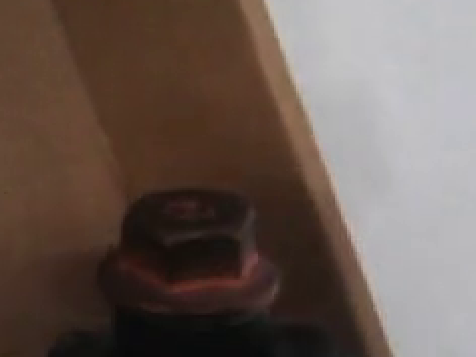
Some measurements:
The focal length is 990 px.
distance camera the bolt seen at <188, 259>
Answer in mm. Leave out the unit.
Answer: 101
